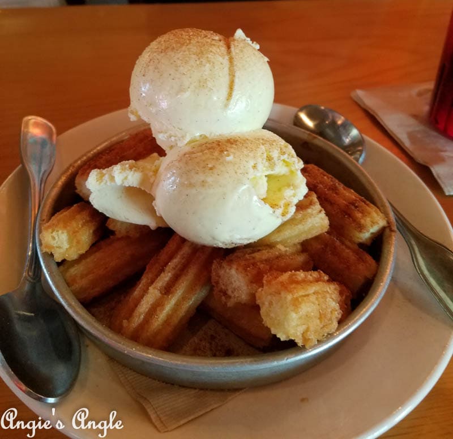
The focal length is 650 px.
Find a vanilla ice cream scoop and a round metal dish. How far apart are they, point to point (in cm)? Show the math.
Vanilla ice cream scoop: at (229, 188), depth ≈ 27.5 cm
Round metal dish: at (243, 364), depth ≈ 26.4 cm
Gap in the image plane ≈ 7.2 cm
Depth gap = 27.5 - 26.4 = 1.1 cm
Straight-line distance = sqrt(gap in the image plane^2 + depth gap^2) = sqrt(7.2^2 + 1.1^2) = 7.3 cm
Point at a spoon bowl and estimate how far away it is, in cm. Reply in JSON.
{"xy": [332, 129], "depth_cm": 42.3}
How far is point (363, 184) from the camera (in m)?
0.35
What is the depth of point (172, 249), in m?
0.31
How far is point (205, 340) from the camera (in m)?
0.31
